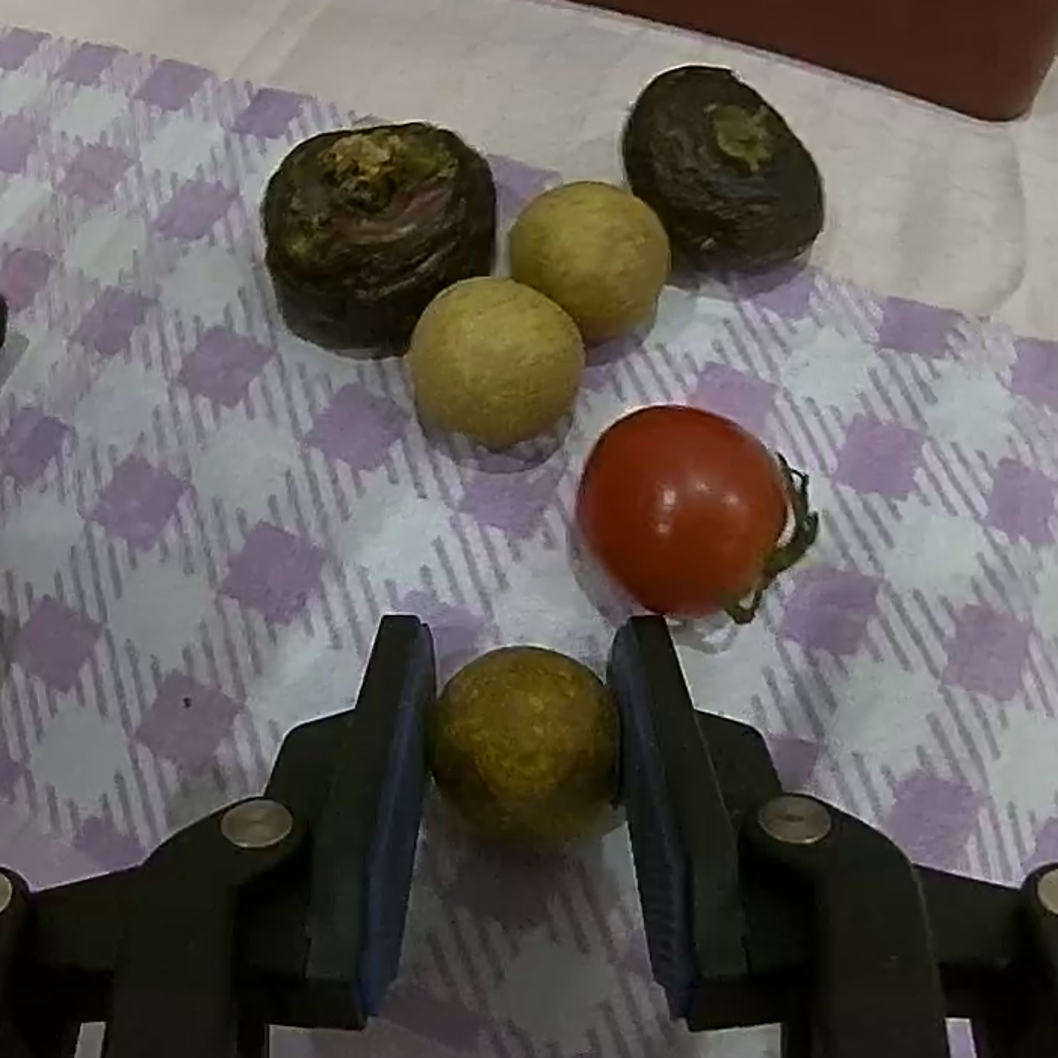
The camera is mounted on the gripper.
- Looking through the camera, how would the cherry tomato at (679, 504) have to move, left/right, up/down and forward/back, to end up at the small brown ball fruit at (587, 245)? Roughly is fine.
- 1 centimetre left, 4 centimetres up, 2 centimetres forward
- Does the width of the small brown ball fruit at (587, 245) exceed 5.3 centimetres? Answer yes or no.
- No
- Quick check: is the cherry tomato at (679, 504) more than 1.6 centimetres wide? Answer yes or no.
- Yes
